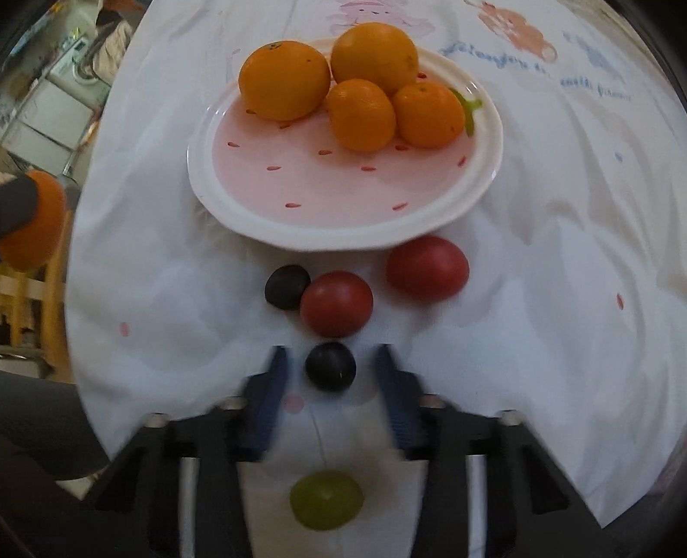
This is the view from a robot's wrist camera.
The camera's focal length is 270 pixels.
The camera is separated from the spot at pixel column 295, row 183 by 150 mm.
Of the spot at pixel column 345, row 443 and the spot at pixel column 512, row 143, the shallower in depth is the spot at pixel column 345, row 443.
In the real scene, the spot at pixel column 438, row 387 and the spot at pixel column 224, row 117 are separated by 214 mm, point to point.
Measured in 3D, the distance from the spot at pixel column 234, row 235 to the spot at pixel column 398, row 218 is 90 mm.
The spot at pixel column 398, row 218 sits 120 mm from the camera.
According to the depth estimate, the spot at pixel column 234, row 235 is 143 mm from the camera.
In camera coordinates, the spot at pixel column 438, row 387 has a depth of 107 mm.
